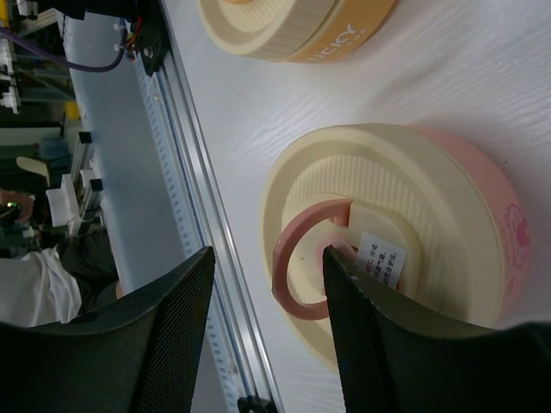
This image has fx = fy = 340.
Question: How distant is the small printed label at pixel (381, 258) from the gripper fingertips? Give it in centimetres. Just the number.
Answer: 5

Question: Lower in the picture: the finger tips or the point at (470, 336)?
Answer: the point at (470, 336)

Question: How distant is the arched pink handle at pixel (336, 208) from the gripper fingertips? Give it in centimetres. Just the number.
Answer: 4

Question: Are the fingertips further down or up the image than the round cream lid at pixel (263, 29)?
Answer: down

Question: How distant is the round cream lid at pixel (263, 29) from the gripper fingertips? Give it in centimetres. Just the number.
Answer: 11

